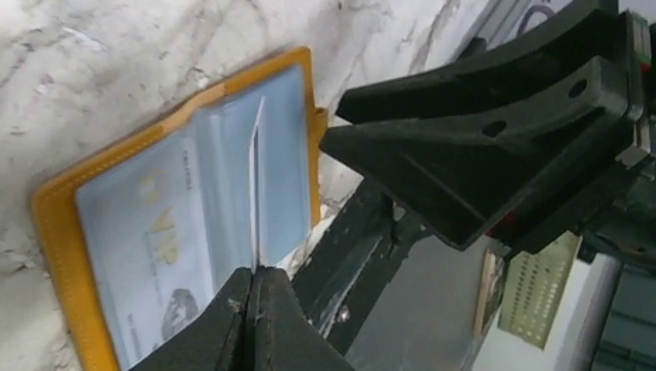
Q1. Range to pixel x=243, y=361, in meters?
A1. 0.092 meters.

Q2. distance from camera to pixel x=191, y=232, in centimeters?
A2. Estimated at 25.2 centimeters.

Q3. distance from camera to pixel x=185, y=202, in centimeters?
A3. I'd say 24.5 centimeters.

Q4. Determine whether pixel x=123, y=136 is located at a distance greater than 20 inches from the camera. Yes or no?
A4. No

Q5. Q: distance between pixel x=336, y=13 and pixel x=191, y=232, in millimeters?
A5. About 153 millimeters.

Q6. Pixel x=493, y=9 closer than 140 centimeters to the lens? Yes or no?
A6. Yes

